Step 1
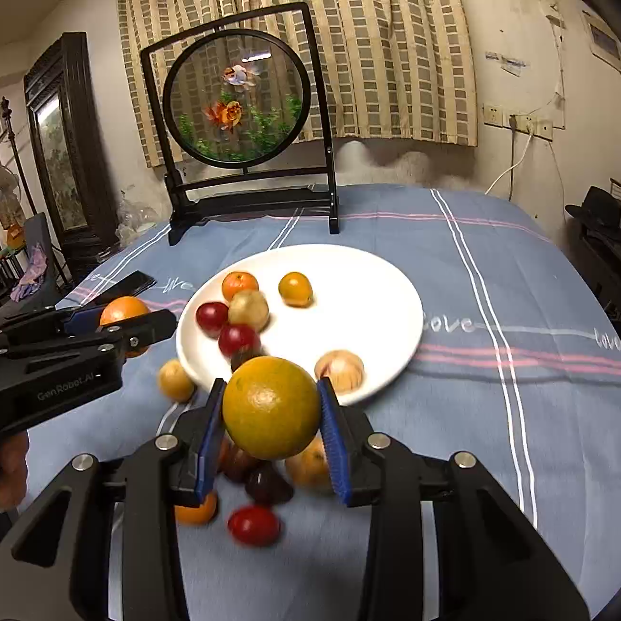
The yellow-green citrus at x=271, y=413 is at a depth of 90 mm.
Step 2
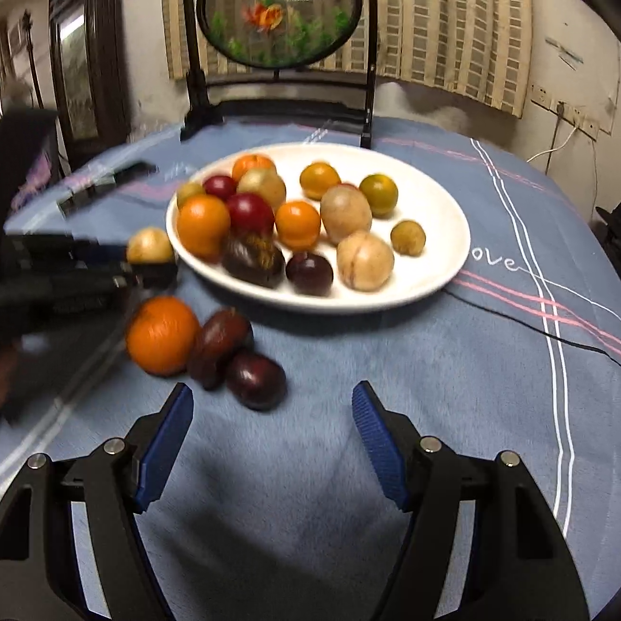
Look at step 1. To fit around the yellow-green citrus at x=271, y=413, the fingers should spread 34 mm.
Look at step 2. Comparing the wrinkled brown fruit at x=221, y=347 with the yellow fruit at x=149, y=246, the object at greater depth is the yellow fruit.
